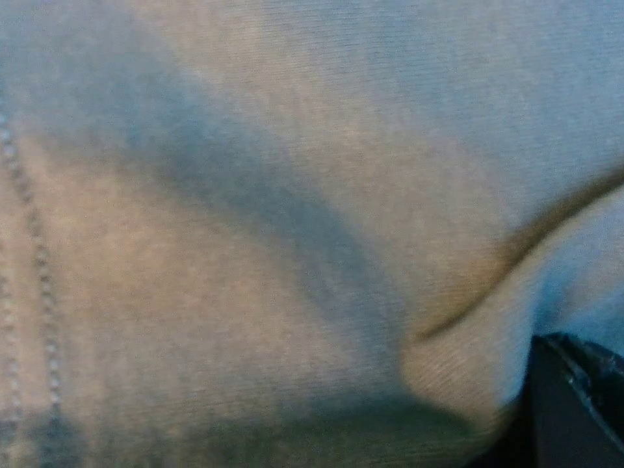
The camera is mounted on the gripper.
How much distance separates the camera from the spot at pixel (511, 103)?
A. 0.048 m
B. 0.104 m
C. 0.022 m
B
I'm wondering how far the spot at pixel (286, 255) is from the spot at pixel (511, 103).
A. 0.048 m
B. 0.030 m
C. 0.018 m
A
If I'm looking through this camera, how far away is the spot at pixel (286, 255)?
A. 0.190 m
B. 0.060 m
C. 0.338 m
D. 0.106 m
D
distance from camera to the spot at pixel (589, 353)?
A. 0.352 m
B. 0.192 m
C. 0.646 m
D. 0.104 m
D
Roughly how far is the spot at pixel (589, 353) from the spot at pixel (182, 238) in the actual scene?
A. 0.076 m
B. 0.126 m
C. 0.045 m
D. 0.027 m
A
